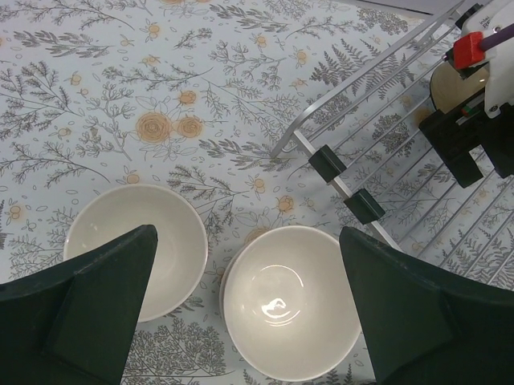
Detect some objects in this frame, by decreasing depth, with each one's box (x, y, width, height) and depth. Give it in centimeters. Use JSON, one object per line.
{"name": "metal dish rack", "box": [271, 1, 243, 289], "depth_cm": 40.9}
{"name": "white bowl", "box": [63, 184, 145, 138], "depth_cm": 32.1}
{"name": "white bowl", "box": [222, 226, 139, 156], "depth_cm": 29.8}

